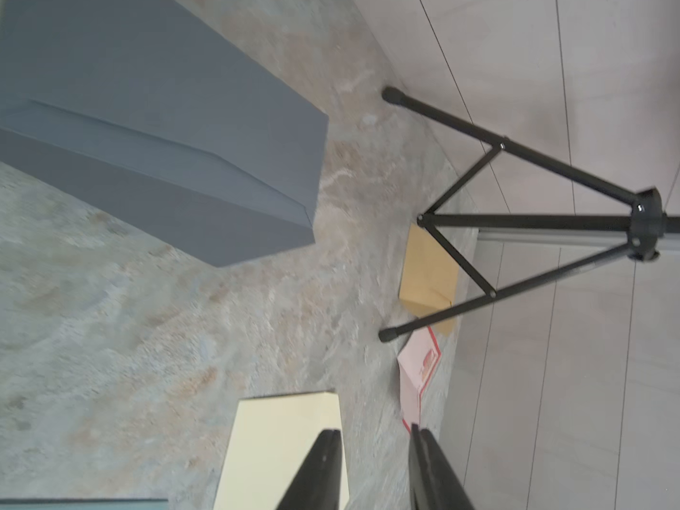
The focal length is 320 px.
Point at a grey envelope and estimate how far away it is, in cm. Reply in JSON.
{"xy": [154, 119], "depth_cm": 20.8}
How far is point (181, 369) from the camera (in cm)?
23.7
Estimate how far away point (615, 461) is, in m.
0.564
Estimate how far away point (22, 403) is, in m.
0.171
